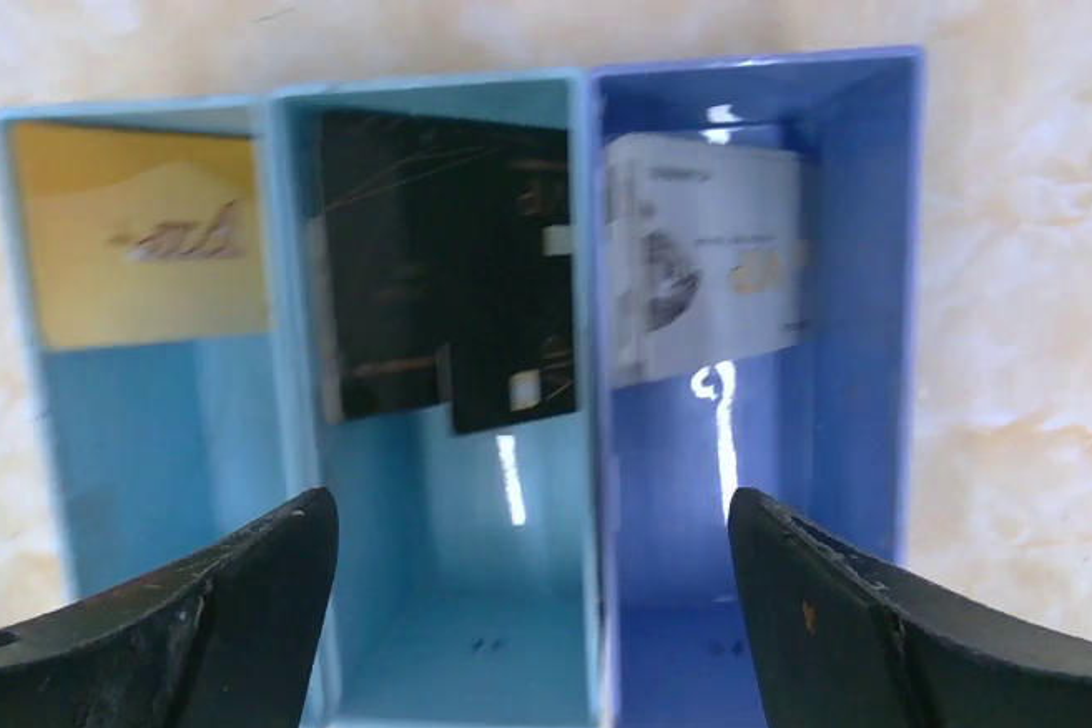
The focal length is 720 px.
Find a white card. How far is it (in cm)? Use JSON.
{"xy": [705, 255], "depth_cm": 19.2}
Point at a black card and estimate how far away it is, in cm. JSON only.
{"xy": [441, 263], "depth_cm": 20.2}
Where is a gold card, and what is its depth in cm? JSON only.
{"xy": [143, 230], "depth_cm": 19.3}
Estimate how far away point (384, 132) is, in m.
0.19
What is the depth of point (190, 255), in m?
0.20
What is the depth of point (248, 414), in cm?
25.9
